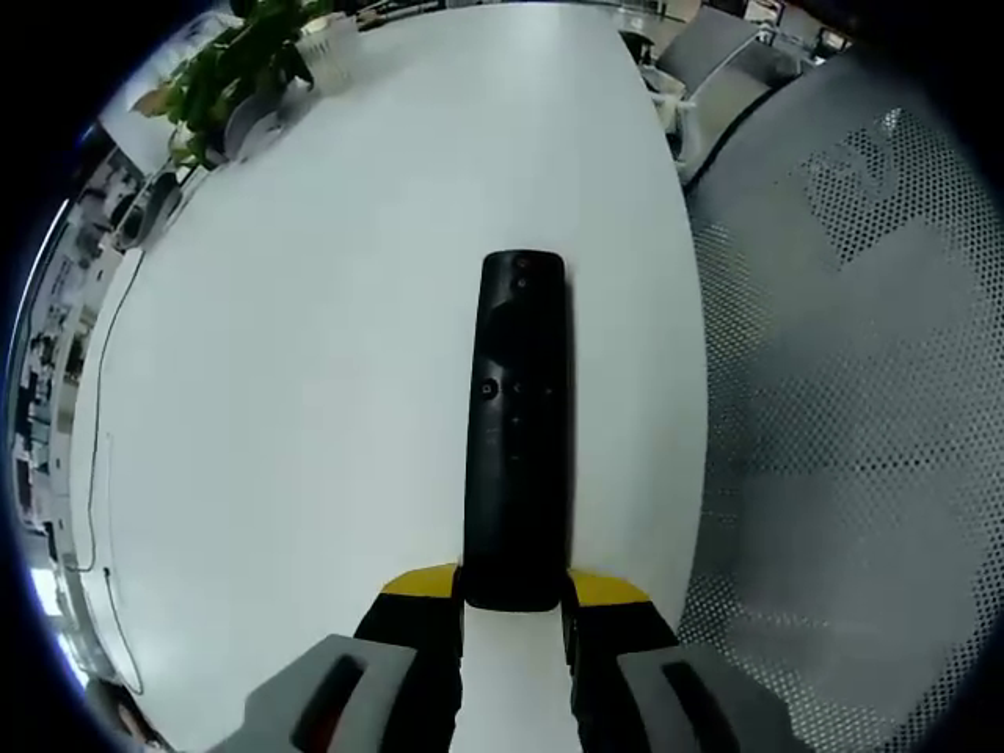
(1) To pick up the black remote control, how wide is it across in centimeters? Roughly is fine. Reply in plain English.
Solution: 3 cm
(2) Range to the black remote control in centimeters? Roughly is fine. Reply in plain English.
Solution: 11 cm or so.
